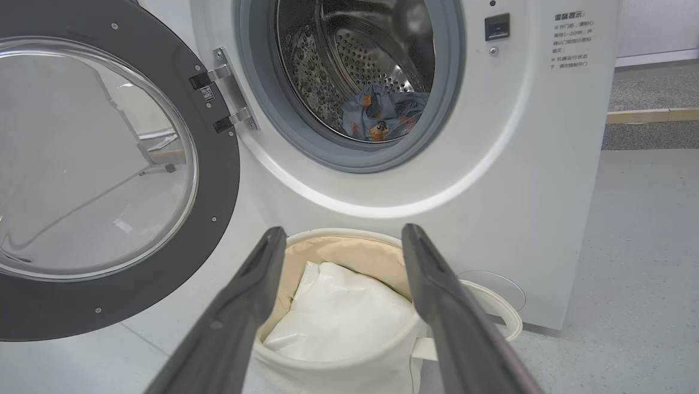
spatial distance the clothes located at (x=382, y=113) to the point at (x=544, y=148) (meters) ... 0.32
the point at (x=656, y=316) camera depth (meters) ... 0.47
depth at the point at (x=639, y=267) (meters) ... 0.55
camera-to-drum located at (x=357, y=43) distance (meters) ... 0.73
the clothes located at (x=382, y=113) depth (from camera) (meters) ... 0.57
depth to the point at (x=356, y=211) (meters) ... 0.53
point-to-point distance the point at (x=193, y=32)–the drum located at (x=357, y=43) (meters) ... 0.41
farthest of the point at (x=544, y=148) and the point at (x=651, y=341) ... point at (x=651, y=341)
